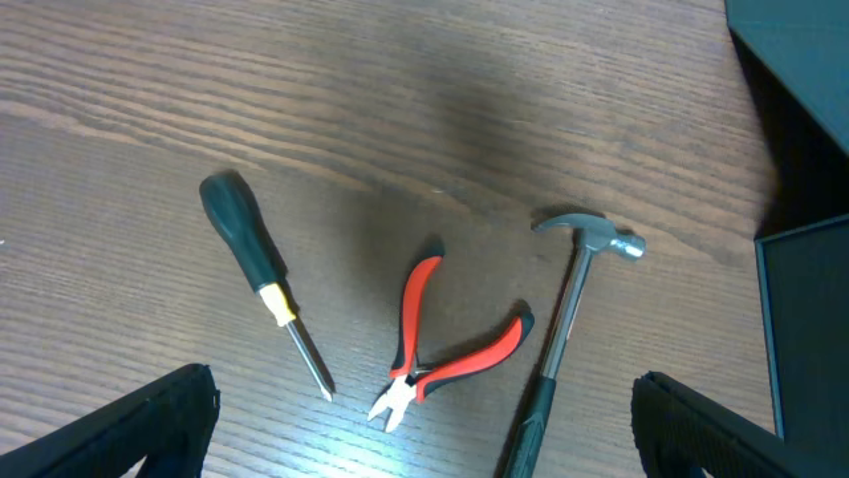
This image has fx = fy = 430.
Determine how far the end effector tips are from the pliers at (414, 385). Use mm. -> 156
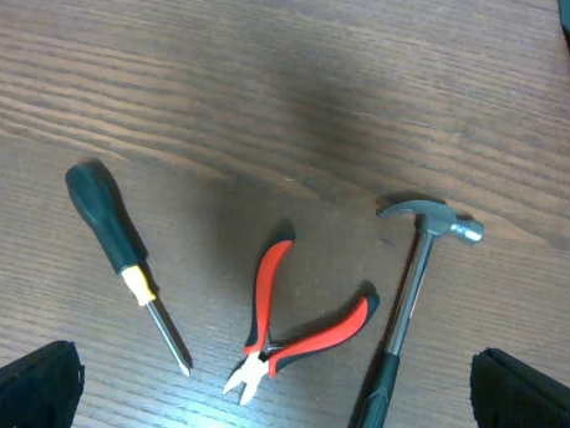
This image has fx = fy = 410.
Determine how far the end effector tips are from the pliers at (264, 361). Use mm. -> 157
